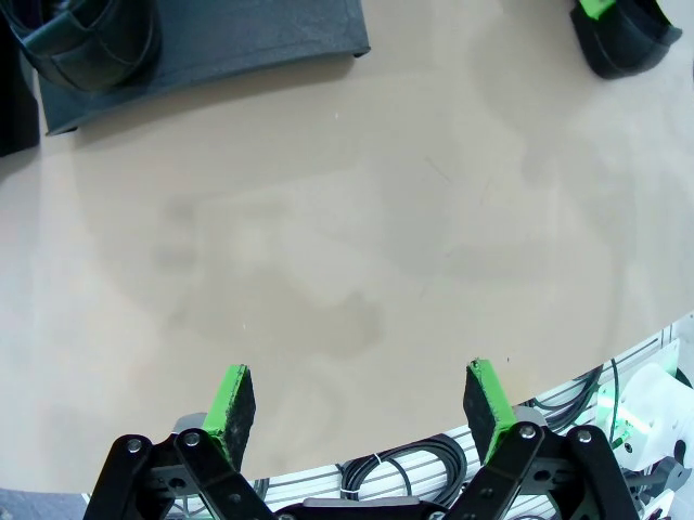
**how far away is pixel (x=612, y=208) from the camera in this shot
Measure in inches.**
12.6 inches

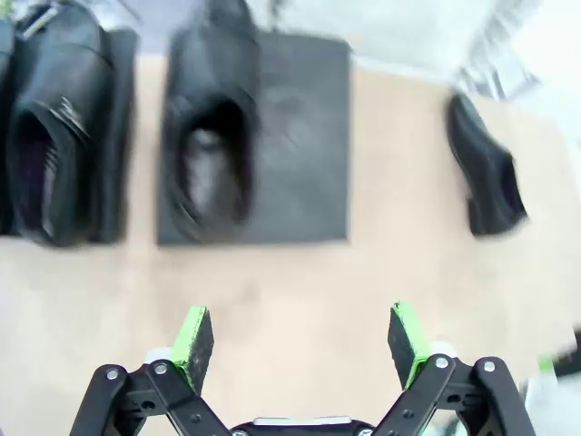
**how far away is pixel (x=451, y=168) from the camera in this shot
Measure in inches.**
19.4 inches

